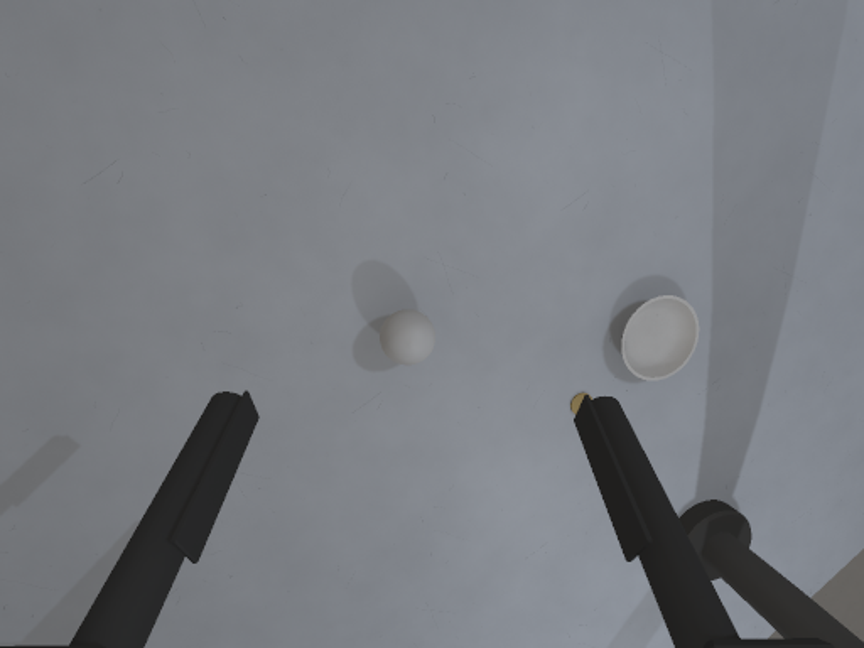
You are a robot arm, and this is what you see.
the bowl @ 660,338 z distance from camera: 34.5 cm.
forward distance from the jaw tips along the gripper's pointing direction to pixel 535,102: 26.0 cm.
pixel 684,0 ahead of fingertips along the tool axis: 31.4 cm.
end effector to pixel 350,193 axial: 20.7 cm.
the bowl lateral position vs fingertips: Right by 22.2 cm.
lateral correction for pixel 535,102: Right.
pixel 350,193 left or right of hand: Left.
